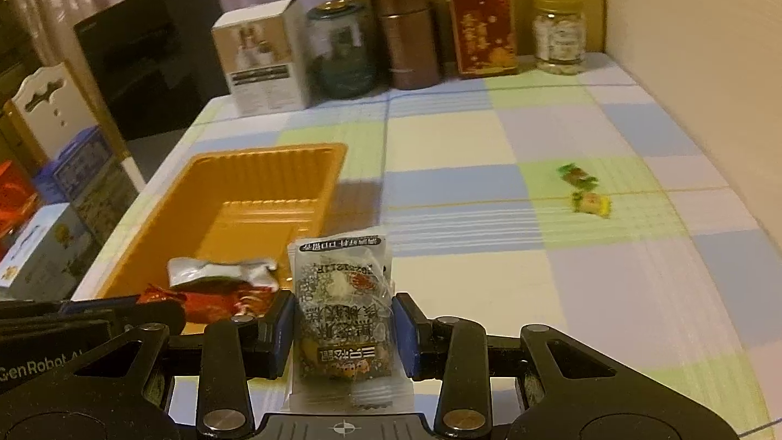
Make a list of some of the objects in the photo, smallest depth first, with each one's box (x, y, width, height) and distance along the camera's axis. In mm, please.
red candy packet: [138, 283, 137, 41]; 375 mm
yellow wrapped candy: [571, 191, 40, 27]; 383 mm
orange plastic tray: [101, 143, 246, 154]; 533 mm
jar with yellow lid: [307, 0, 70, 99]; 677 mm

